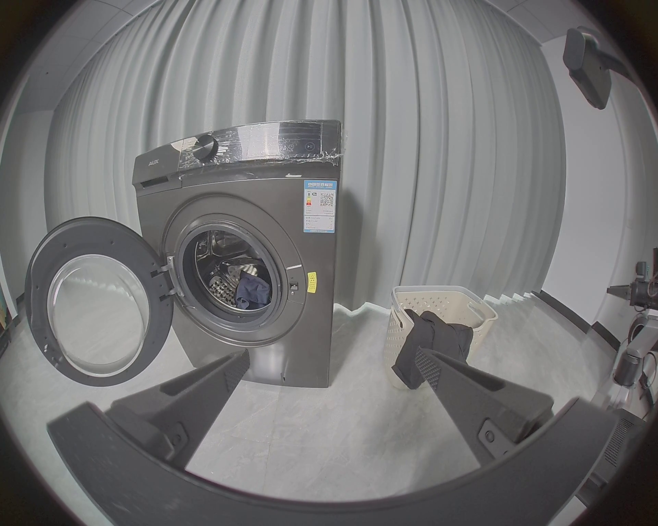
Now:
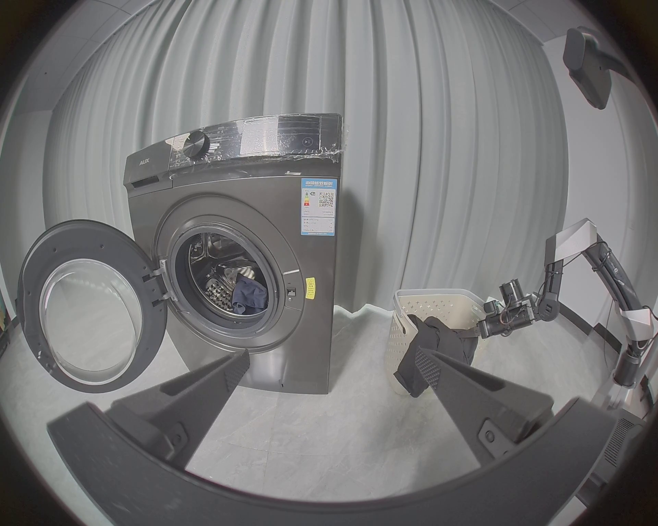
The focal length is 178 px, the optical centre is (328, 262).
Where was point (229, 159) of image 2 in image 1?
[237, 162]
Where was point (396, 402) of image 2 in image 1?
[394, 395]
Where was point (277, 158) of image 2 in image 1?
[281, 161]
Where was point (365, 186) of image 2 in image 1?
[364, 186]
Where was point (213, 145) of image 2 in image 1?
[221, 148]
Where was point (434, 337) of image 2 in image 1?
[430, 330]
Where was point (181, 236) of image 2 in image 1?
[189, 234]
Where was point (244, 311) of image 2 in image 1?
[247, 306]
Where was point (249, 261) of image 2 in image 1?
[252, 258]
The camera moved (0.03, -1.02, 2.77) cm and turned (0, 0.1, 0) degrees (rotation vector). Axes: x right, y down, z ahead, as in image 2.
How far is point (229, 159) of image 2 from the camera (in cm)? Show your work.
Match in image 1: (237, 162)
Lens distortion: too large to triangulate
Estimated depth ≈ 28.9 cm
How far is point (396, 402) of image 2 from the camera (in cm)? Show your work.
Match in image 1: (394, 395)
Lens distortion: too large to triangulate
Estimated depth ≈ 54.5 cm
